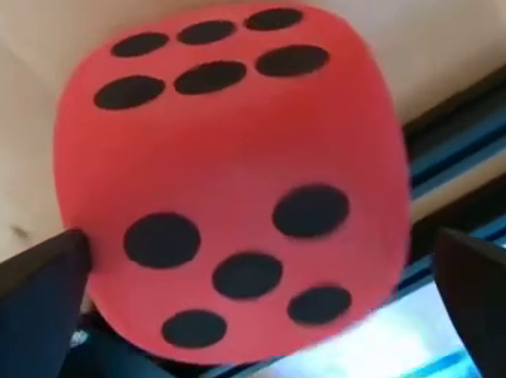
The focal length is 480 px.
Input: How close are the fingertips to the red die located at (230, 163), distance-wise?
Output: about 23 mm
